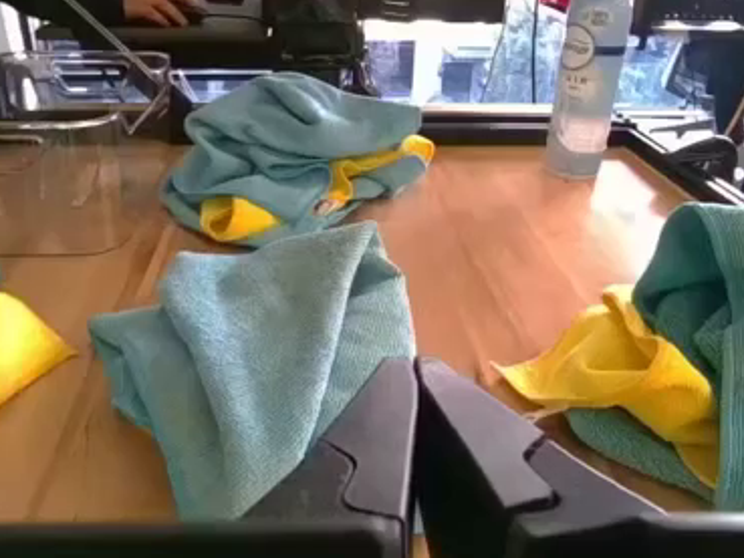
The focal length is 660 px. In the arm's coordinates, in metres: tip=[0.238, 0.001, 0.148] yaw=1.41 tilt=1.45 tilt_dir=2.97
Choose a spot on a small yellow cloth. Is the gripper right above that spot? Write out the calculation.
Small yellow cloth: at (25, 349)
Going straight down, the gripper lands: below the picture
Error right in the picture ≈ -0.191 m
Error up in the picture ≈ 0.214 m
Picture right, in the arm's axes = (cos(yaw), sin(yaw)) = (cos(1.41), sin(1.41)) = (0.160, 0.987)
Picture up, in the arm's axes = (-sin(yaw), cos(yaw)) = (-0.987, 0.160)
Move = error right * picture right + error up * picture up = -0.191 * (0.160, 0.987) + 0.214 * (-0.987, 0.160) = (-0.242, -0.154) m
Goal = tip + move = (0.238, 0.001) + (-0.242, -0.154) = (-0.004, -0.153) m
Distance to move = sqrt((-0.242)^2 + (-0.154)^2) = 0.287 m
Lined up (within 0.02 m)? 0.287 >= 0.02, so no
